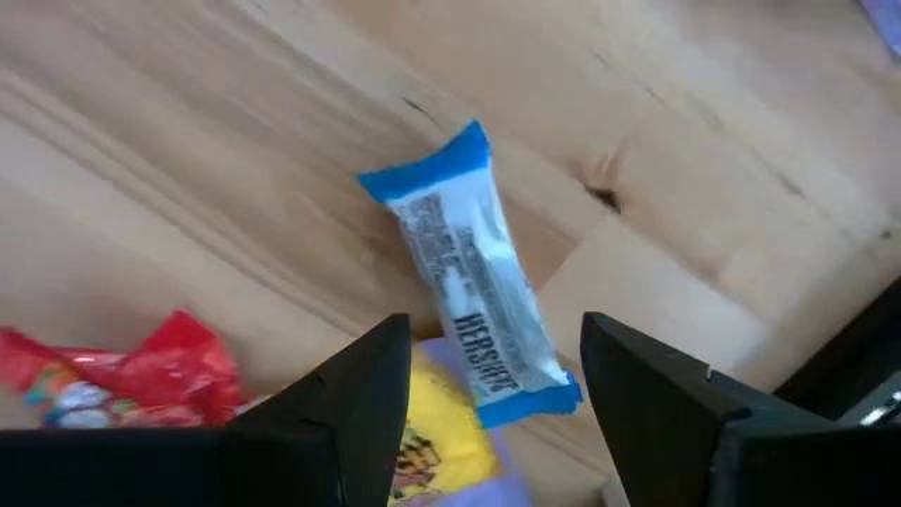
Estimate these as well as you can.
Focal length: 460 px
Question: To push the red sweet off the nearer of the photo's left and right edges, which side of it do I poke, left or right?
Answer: right

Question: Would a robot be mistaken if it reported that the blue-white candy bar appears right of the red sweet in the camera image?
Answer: no

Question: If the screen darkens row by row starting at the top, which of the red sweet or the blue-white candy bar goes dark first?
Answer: the blue-white candy bar

